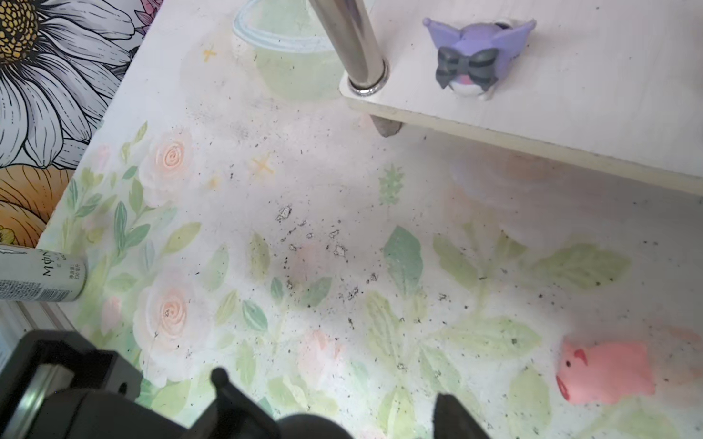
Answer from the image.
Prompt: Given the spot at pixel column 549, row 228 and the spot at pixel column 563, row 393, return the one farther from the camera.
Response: spot at pixel column 549, row 228

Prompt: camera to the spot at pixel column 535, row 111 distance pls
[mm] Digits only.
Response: 190

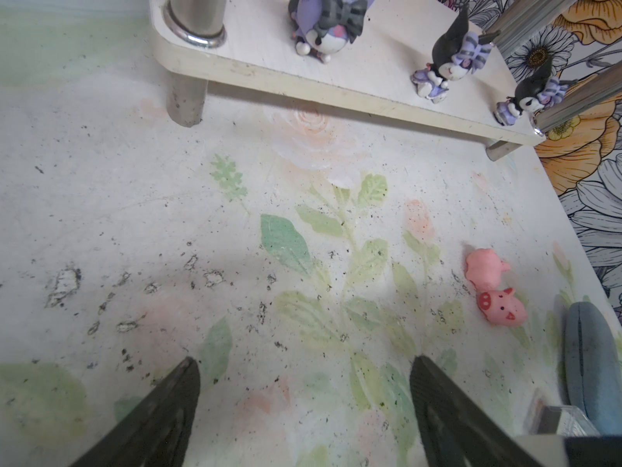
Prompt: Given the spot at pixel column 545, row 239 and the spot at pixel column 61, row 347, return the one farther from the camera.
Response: spot at pixel column 545, row 239

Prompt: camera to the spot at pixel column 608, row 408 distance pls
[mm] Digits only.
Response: 279

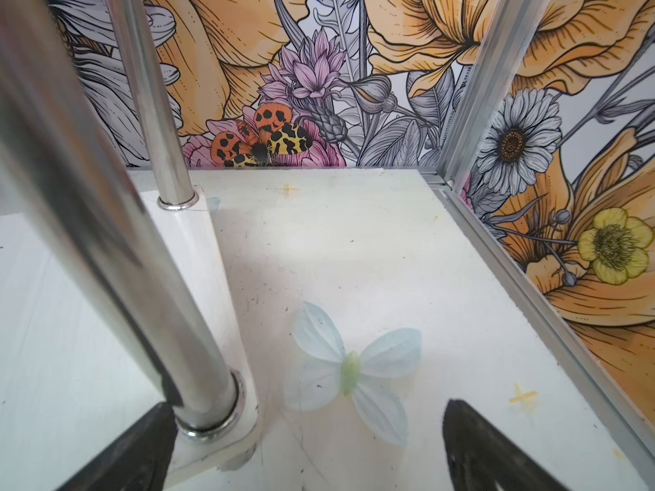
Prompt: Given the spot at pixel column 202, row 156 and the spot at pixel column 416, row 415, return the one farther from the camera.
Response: spot at pixel column 202, row 156

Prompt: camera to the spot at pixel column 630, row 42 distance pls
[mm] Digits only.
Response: 269

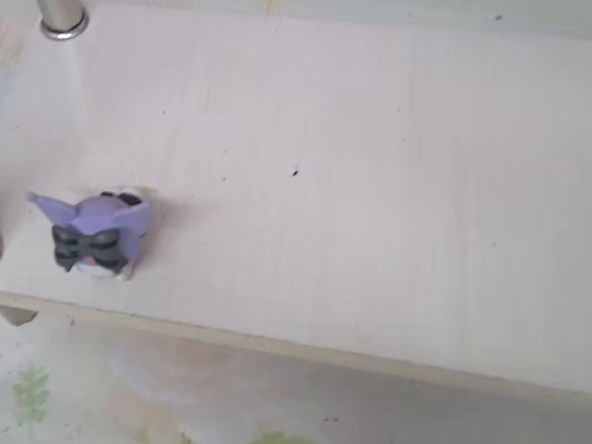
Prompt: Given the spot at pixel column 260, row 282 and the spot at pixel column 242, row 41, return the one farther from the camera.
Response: spot at pixel column 242, row 41

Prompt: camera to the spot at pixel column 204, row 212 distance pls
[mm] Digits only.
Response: 246

